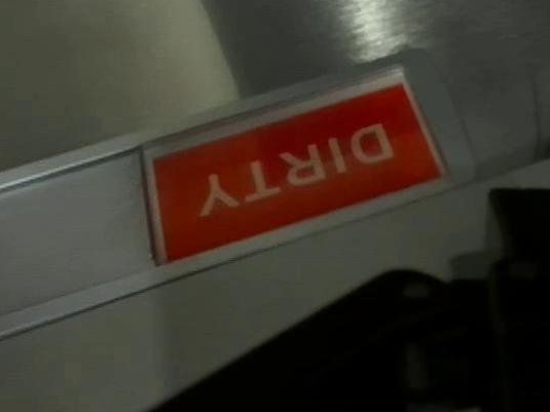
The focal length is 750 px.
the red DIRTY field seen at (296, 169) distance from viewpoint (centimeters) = 20.6
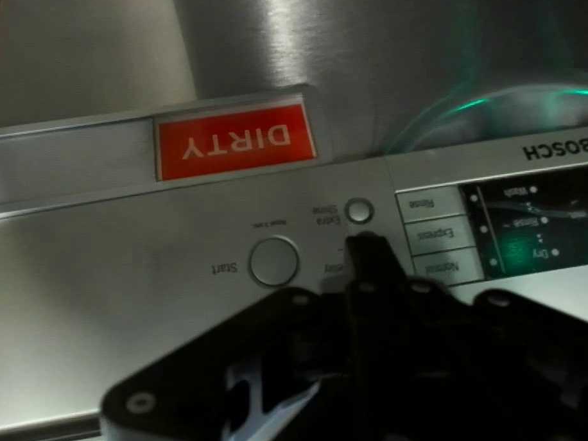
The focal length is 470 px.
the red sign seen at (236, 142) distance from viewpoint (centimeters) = 23.5
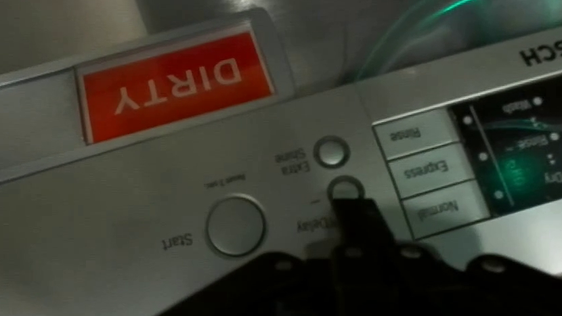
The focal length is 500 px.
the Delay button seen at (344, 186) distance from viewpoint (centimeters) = 18.0
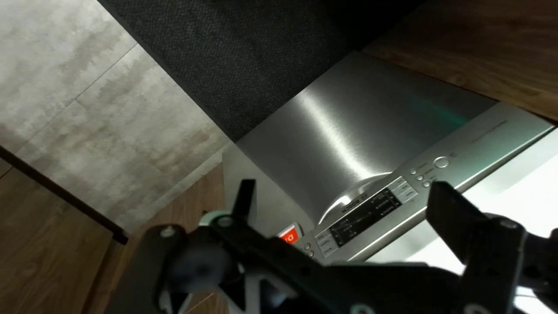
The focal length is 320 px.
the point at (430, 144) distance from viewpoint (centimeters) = 55.9
